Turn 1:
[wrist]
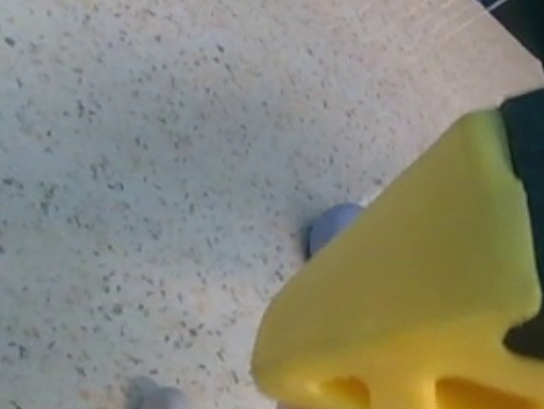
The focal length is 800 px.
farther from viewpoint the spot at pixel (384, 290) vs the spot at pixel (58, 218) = spot at pixel (58, 218)
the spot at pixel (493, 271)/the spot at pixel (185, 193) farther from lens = spot at pixel (185, 193)
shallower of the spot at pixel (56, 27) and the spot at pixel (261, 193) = spot at pixel (56, 27)
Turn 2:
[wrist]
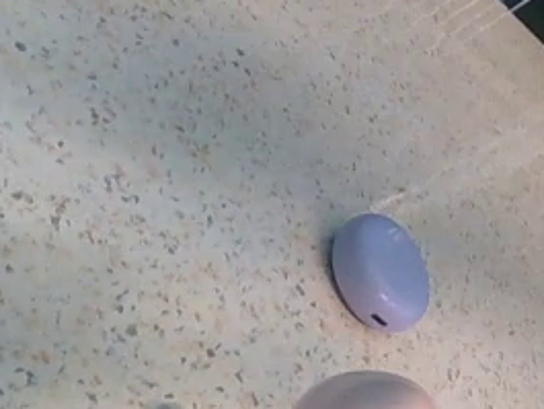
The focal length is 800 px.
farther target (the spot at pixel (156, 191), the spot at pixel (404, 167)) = spot at pixel (404, 167)
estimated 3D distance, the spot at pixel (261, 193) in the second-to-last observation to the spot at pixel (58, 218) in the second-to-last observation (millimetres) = 103
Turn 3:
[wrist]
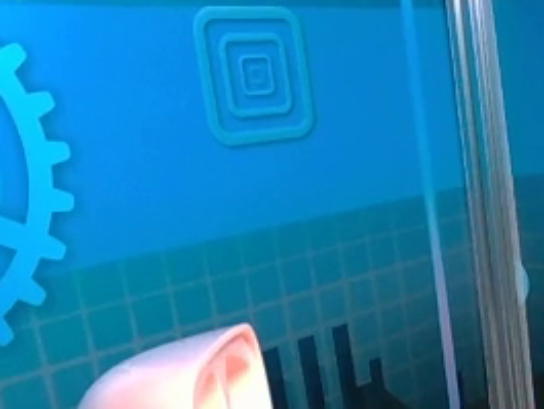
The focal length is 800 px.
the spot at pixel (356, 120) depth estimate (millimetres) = 792
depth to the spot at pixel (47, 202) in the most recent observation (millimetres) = 606
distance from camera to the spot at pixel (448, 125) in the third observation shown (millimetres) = 873
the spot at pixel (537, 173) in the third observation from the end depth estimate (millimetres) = 75
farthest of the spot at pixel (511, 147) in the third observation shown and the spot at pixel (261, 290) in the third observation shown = spot at pixel (511, 147) in the third observation shown
